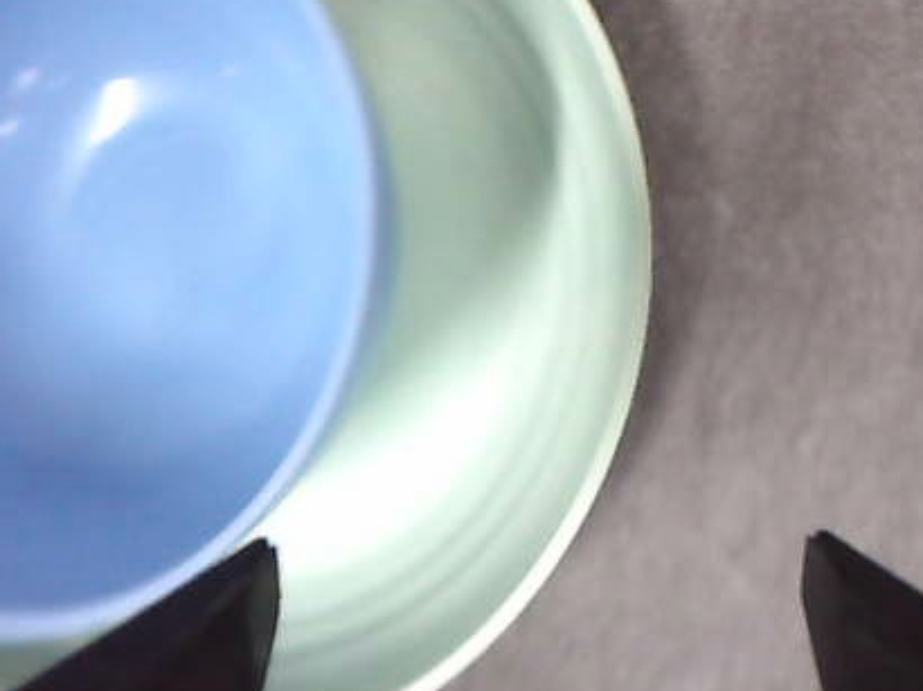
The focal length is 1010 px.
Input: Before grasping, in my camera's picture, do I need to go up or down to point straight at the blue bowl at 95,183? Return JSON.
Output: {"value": "up"}
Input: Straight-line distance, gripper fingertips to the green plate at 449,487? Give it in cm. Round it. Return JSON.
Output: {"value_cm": 10}
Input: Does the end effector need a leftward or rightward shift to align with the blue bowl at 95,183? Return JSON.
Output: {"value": "left"}
